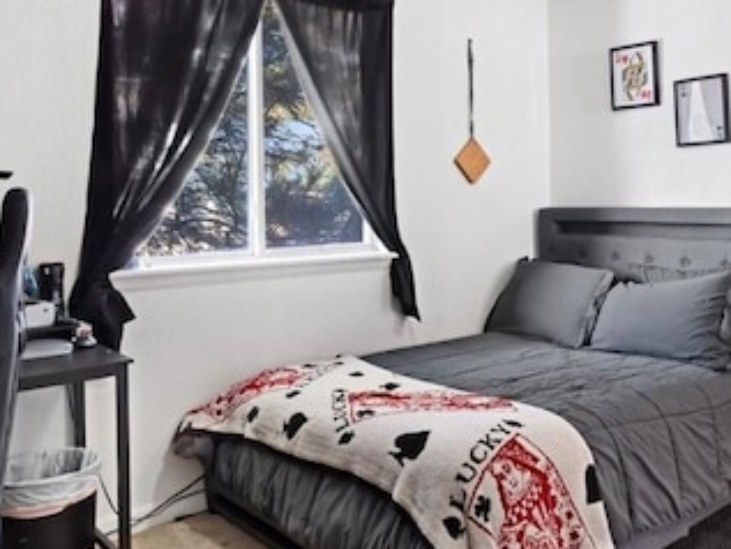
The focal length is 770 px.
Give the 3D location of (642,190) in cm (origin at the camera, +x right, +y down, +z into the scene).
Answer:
(144, -44, 378)

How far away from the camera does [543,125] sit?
4.23m

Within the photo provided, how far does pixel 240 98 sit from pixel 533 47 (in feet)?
5.89

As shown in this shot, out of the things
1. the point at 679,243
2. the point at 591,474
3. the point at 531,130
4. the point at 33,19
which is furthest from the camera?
the point at 531,130

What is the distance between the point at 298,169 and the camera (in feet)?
11.3

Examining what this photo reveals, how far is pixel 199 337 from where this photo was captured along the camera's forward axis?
3115 mm

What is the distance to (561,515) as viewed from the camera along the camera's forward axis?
2.05 metres

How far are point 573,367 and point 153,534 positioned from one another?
164 cm

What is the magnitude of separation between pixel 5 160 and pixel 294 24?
1200mm

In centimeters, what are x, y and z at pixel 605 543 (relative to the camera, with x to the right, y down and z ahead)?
(68, 76, 211)

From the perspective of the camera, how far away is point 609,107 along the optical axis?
391cm

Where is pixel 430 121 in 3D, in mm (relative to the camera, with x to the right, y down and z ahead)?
(323, -752, 3715)

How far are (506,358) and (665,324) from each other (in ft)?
2.22

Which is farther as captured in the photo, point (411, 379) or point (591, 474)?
point (411, 379)

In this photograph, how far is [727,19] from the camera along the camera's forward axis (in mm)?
3321

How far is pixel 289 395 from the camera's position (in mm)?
2749

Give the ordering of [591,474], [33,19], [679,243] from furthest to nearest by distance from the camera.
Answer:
[679,243], [33,19], [591,474]

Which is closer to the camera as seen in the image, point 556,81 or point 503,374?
point 503,374

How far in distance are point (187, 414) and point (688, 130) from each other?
258 cm

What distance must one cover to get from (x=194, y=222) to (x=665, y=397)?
192cm

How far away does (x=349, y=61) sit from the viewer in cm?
339

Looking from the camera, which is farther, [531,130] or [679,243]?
[531,130]

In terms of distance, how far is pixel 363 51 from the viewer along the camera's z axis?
342 cm
